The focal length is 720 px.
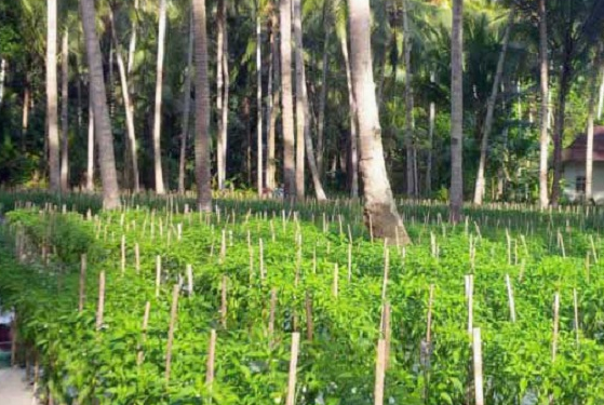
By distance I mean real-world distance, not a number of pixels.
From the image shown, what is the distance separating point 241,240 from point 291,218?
4.98m

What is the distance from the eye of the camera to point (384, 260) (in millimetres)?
8438

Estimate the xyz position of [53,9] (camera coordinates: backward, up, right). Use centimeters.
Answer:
(-2123, 574, -737)

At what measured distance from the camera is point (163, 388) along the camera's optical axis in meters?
3.76

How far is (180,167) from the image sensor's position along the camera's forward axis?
1259 inches

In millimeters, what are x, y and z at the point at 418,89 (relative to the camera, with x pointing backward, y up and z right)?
(-32912, 5254, 5404)

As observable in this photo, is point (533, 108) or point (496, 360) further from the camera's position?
point (533, 108)

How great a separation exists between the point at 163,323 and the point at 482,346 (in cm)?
222

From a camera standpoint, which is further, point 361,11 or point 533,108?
point 533,108

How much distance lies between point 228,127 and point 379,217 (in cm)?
3183

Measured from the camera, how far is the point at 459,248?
9.81 metres

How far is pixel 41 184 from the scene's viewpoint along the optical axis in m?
36.1

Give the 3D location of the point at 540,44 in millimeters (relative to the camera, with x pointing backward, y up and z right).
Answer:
(-25629, 5717, 8655)

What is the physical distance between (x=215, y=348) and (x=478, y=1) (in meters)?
37.3

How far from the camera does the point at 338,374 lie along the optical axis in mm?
3968

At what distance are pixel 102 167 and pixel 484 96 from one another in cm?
1976

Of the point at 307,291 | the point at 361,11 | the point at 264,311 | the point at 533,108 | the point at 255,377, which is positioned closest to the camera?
the point at 255,377

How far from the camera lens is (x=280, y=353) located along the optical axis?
13.8 feet

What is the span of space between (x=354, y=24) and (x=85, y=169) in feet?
102

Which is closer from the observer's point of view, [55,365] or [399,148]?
[55,365]

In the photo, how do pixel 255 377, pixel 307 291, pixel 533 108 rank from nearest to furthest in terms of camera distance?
pixel 255 377 < pixel 307 291 < pixel 533 108

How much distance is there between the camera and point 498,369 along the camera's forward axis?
4963 mm

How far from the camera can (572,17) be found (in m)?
26.4
